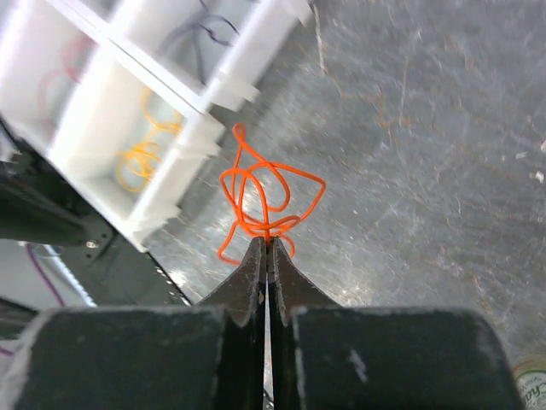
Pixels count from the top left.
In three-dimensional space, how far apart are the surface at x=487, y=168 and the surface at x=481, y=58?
9.5 centimetres.

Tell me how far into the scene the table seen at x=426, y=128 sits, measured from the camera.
30.4 centimetres.

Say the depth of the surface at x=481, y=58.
28.5 centimetres.

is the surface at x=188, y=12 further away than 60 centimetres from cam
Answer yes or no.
No.

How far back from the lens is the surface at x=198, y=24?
35.5 centimetres.

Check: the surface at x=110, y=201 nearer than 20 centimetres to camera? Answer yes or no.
No.

